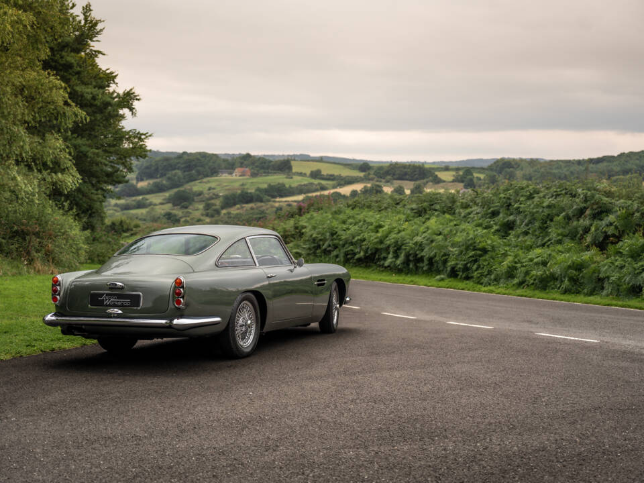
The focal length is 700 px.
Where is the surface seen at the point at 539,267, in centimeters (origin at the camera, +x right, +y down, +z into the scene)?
(678, 80, 2181)

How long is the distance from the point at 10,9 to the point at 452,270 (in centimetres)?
1636

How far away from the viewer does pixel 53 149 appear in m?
25.9

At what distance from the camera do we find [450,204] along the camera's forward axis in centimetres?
3119

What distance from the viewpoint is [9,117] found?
21359mm

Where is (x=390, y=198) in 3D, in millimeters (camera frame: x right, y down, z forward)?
(3481, -2156, 35469)

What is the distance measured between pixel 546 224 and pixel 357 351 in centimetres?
1764

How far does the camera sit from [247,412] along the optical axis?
5992mm

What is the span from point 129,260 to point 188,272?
2.96 ft

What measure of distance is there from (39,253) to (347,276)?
16950mm

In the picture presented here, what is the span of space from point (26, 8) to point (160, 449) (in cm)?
2185

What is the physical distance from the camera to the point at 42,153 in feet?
83.4

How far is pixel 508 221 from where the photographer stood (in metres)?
26.8

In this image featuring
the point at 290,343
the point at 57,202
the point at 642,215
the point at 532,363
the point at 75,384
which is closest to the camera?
the point at 75,384

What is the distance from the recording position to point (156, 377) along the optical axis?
748cm

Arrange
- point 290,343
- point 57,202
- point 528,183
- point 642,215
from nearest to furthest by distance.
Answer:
point 290,343
point 642,215
point 528,183
point 57,202

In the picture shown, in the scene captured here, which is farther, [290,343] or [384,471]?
[290,343]

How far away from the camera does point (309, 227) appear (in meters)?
35.4

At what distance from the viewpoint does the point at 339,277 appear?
11336mm

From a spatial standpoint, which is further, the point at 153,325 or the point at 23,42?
the point at 23,42

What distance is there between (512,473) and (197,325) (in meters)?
4.18

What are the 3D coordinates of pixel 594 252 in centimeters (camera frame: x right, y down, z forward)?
(815, 33, 2100)

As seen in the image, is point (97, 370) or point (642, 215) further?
point (642, 215)
